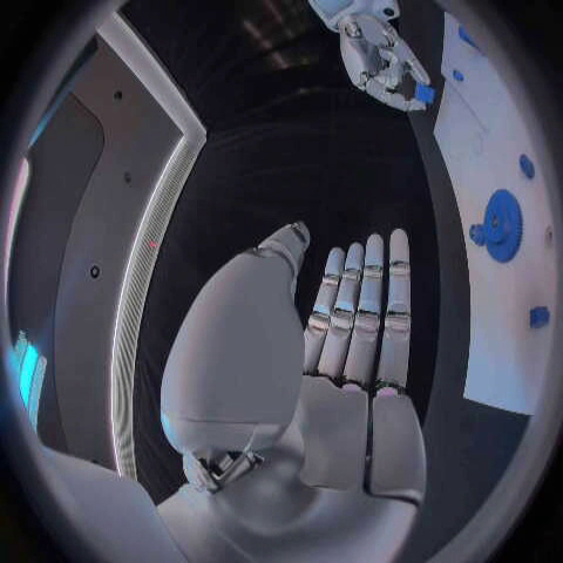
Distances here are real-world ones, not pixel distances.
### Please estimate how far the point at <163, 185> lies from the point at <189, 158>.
Approximately 36.5 centimetres.

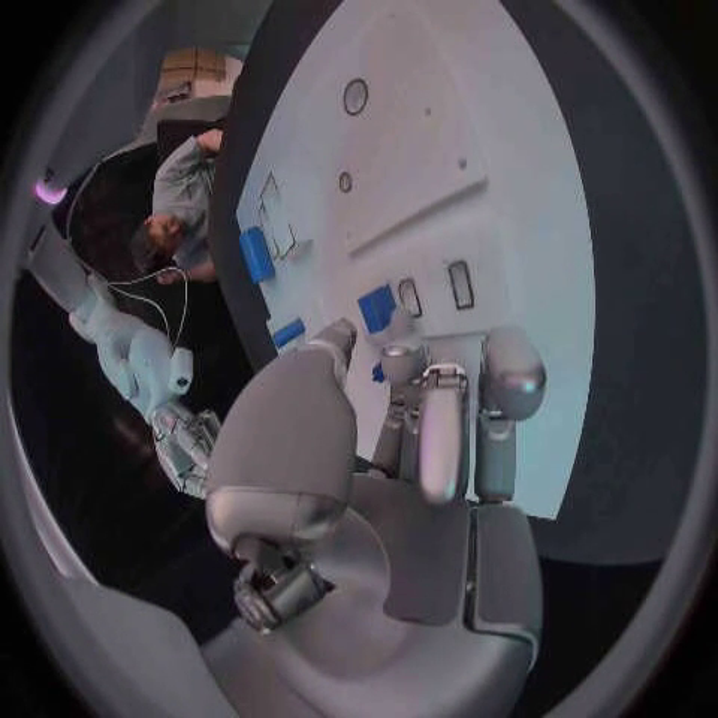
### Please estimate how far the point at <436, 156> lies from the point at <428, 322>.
Approximately 8.4 centimetres.

